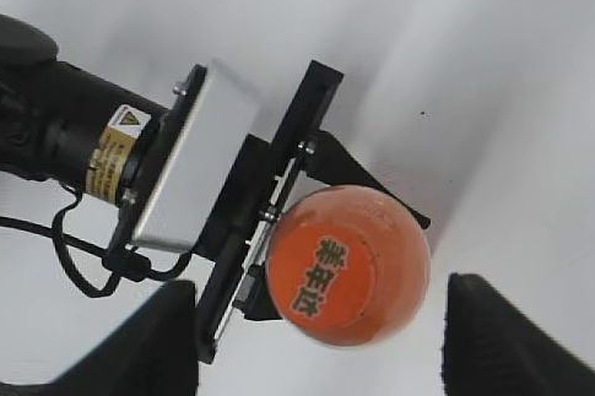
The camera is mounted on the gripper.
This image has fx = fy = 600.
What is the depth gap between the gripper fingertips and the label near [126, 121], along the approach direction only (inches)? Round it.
7 in
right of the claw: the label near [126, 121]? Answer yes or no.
No
